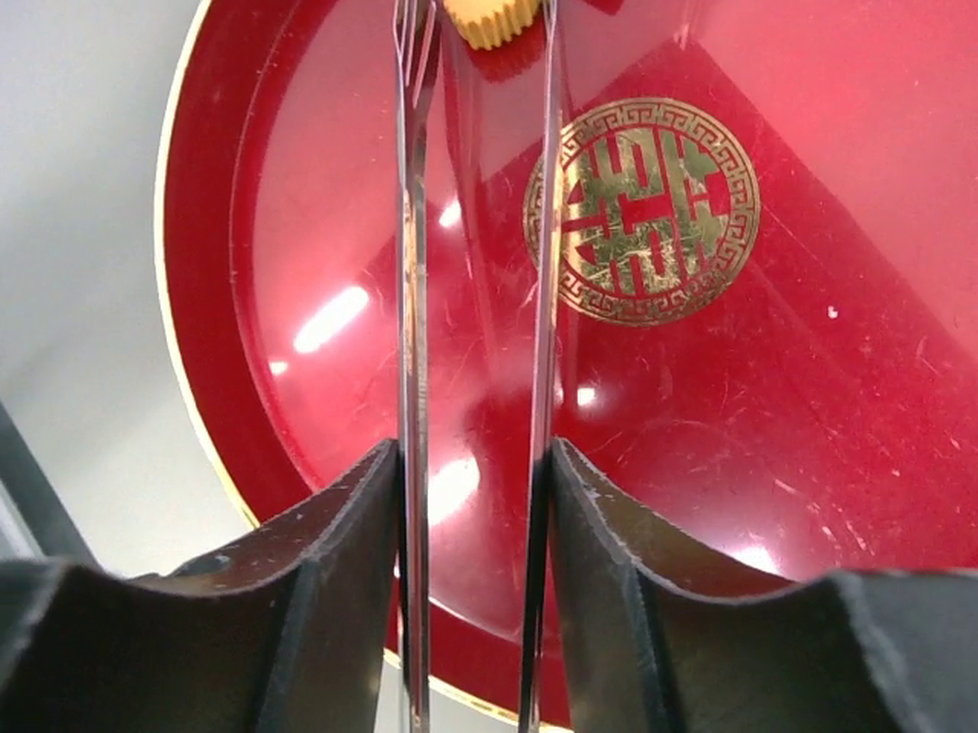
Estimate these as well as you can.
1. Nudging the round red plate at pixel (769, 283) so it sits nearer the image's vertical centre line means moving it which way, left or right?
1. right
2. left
2
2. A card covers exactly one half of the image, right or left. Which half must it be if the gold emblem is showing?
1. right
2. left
2
